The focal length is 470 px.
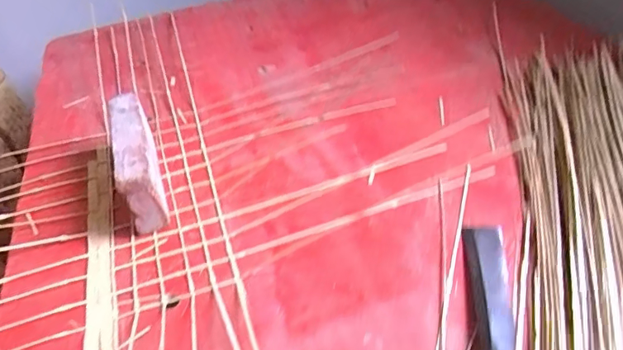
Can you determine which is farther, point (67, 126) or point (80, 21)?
point (80, 21)

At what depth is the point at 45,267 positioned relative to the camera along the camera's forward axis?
0.690m

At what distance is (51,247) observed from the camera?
71.3 cm

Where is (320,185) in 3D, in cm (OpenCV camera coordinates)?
(1.4, 1.7, 75.7)

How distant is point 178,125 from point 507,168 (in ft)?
1.969

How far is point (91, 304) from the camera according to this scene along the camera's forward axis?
0.658 metres

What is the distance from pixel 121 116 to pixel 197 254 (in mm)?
262

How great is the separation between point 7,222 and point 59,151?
198mm

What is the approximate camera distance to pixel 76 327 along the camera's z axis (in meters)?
0.615

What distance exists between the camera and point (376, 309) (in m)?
0.597

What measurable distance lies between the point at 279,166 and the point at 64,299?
37.8 cm

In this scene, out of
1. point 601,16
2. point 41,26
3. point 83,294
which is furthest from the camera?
point 41,26

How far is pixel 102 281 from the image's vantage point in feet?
2.202

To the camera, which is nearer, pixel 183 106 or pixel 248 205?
pixel 248 205

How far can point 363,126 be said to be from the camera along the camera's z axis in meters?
0.862

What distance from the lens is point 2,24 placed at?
56.19 inches

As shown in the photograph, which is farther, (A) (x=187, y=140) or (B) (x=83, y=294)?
(A) (x=187, y=140)

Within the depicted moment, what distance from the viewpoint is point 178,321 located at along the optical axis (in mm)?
616

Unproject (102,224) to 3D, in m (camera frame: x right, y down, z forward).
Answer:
(-0.326, 0.078, 0.737)

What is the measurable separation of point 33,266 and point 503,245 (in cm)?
67.6

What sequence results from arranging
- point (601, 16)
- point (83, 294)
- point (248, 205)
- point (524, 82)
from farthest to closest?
point (601, 16), point (524, 82), point (248, 205), point (83, 294)

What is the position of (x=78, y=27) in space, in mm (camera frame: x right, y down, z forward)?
(-629, -397, 1272)

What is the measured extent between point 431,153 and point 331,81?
0.919 ft
